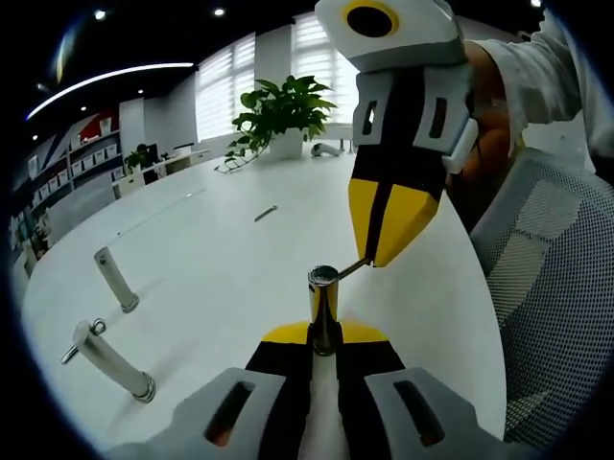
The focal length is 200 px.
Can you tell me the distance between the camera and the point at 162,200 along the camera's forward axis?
41.4 cm

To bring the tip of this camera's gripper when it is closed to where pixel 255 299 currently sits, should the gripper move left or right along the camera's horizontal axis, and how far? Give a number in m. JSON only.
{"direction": "left", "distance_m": 0.057}

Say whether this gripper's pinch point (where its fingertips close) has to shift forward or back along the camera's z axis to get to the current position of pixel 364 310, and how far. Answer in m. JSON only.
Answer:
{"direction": "forward", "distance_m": 0.026}

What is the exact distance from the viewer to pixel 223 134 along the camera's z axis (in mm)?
2962

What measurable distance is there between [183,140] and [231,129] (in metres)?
1.66

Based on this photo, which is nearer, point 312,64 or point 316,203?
point 316,203

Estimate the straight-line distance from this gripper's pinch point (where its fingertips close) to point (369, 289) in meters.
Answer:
0.06

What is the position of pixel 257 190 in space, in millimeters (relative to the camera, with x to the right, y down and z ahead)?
(-136, -92, 409)

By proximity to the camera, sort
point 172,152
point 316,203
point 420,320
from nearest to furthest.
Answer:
point 420,320, point 316,203, point 172,152

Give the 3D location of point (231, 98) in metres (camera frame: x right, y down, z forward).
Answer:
(-1.489, -2.243, 2.559)

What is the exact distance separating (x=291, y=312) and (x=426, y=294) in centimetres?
11.1

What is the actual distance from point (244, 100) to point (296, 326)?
865 millimetres

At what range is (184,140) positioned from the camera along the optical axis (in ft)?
11.02

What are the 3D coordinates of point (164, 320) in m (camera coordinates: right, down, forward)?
(-0.133, 0.074, 0.120)

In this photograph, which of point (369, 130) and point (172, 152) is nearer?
point (369, 130)

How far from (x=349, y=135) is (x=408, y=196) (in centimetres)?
233.7

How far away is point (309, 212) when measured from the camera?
298mm

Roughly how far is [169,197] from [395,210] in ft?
1.86

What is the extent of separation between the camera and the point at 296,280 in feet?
0.57

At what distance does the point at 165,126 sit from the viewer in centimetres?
342.2

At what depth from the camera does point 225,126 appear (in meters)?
2.86

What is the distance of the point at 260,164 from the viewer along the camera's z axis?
2.321ft

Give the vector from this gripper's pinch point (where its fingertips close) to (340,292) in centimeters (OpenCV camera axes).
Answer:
(1.2, -1.0, 4.3)

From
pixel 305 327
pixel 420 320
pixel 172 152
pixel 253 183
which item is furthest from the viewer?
pixel 172 152

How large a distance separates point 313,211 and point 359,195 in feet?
0.63

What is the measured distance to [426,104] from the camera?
3.22 inches

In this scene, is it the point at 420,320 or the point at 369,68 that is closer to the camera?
the point at 369,68
